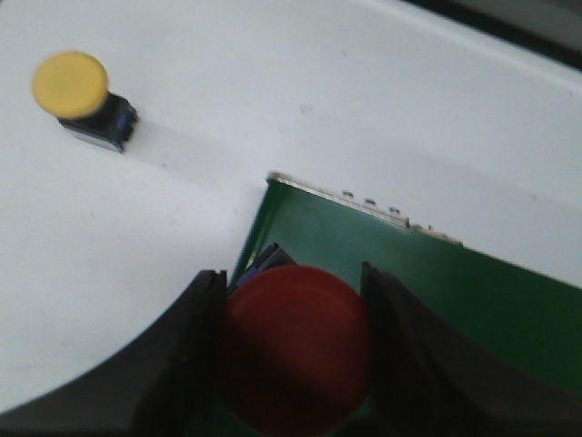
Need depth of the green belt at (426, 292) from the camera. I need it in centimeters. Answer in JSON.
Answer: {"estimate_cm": 24.0}
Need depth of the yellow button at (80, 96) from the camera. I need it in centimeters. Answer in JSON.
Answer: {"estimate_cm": 23.4}
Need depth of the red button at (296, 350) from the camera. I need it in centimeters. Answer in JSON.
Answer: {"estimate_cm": 10.3}
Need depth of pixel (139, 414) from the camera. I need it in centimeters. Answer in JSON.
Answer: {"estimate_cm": 6.1}
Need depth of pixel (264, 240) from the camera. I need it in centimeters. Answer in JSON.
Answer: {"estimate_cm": 23.6}
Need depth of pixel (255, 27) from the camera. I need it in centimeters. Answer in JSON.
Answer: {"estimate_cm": 33.4}
